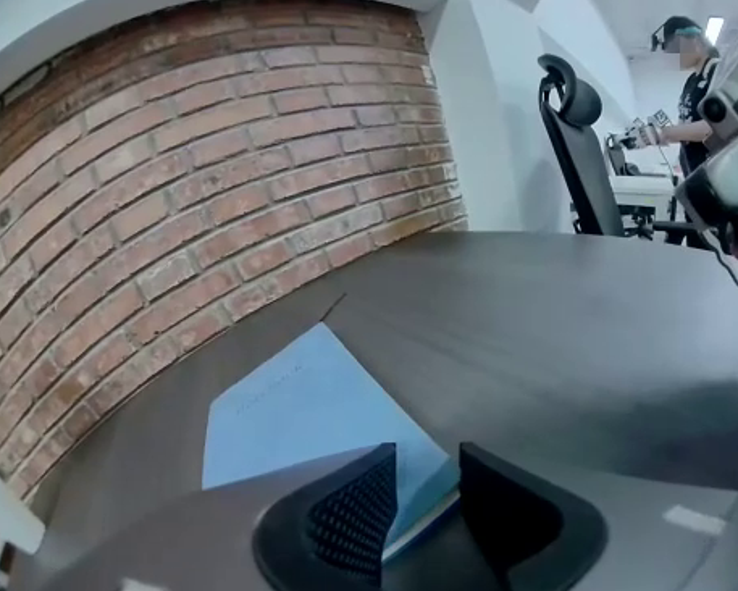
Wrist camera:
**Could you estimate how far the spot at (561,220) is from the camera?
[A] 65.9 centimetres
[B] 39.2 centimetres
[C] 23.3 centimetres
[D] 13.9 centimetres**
A

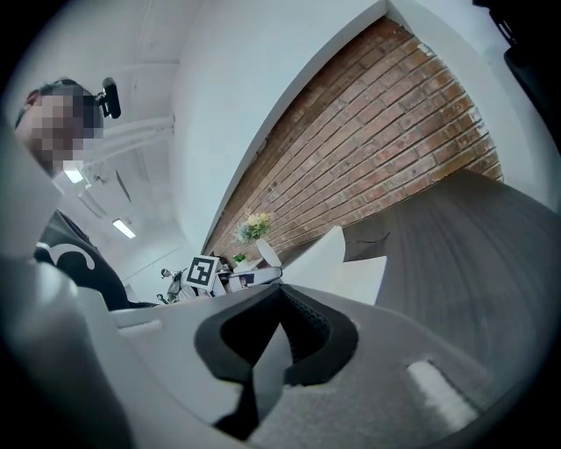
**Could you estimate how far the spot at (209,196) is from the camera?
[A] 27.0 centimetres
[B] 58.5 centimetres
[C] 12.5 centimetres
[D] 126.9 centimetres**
D

